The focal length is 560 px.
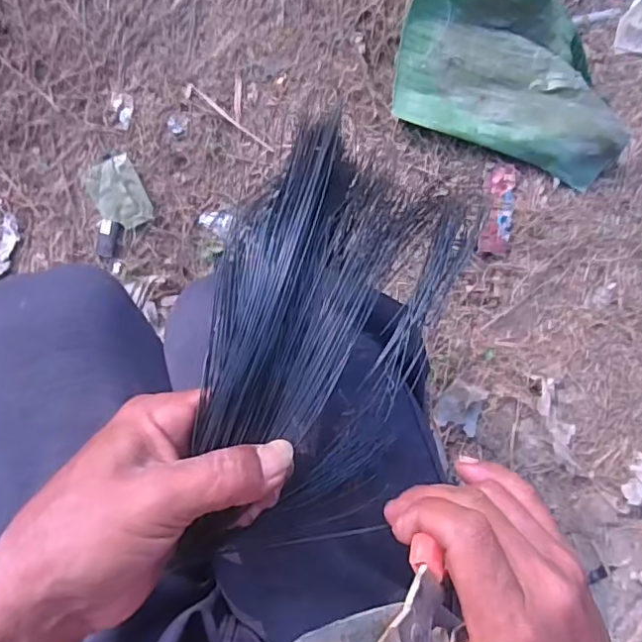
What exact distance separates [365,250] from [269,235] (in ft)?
0.37

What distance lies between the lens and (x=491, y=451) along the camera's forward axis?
643mm

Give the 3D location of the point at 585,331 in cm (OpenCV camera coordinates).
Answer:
(31.9, 1.2, 65.5)

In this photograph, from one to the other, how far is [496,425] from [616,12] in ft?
1.75

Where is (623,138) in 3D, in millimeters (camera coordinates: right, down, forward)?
(347, -209, 623)

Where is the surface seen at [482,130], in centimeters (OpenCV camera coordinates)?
(18.5, -21.7, 62.9)

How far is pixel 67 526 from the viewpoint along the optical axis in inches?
8.01

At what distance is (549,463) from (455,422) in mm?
123

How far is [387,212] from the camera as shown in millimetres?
651

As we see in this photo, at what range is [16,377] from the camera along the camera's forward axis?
0.38 metres

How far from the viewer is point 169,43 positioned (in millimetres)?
628

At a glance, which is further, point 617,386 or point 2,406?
point 617,386

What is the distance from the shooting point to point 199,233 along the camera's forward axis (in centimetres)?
64.3

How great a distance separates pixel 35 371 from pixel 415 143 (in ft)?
1.54

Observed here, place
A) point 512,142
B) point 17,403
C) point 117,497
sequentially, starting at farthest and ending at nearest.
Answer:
point 512,142 > point 17,403 > point 117,497

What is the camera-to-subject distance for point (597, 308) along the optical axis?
0.66 m

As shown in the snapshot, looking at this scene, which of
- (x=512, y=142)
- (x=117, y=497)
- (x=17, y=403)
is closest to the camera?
(x=117, y=497)

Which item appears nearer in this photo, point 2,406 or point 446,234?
point 2,406

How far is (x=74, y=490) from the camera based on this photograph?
0.21 metres

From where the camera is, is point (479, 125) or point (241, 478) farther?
point (479, 125)

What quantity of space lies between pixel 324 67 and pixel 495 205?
250 millimetres

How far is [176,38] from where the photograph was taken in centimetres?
62.8

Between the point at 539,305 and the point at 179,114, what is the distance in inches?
18.43
